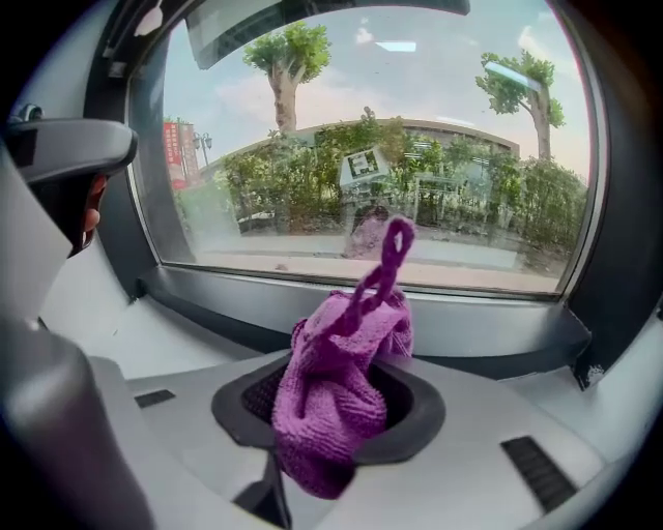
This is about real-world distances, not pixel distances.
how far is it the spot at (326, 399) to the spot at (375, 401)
0.024 metres

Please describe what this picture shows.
The picture shows a purple cloth with a loop resting on a black holder-like part in front of a window, through which greenery, a low building and a partly cloudy sky are visible.

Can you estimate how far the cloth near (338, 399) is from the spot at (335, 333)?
0.034 metres

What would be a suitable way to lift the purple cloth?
It may be lifted gently by the loop at its top.

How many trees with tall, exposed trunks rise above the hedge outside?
There are two such trees.

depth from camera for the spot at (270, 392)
0.068 metres

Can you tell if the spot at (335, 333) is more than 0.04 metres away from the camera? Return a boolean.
true

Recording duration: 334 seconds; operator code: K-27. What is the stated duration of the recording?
334 seconds.

